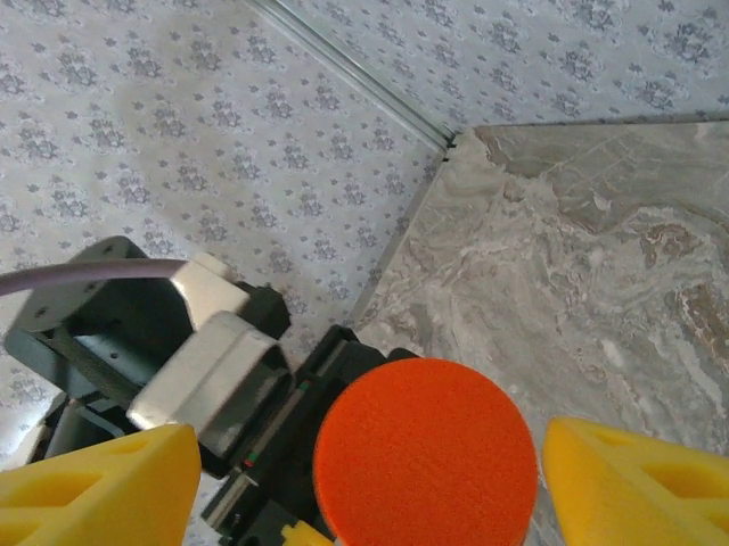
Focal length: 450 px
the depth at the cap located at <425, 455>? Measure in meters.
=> 0.098 meters
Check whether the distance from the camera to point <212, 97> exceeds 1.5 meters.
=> no
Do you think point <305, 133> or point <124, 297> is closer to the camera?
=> point <124, 297>
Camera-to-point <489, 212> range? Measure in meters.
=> 0.655 meters
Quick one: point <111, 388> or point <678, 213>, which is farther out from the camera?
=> point <678, 213>
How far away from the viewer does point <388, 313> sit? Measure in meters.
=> 0.750 meters
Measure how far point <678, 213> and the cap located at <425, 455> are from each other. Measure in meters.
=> 0.457 meters
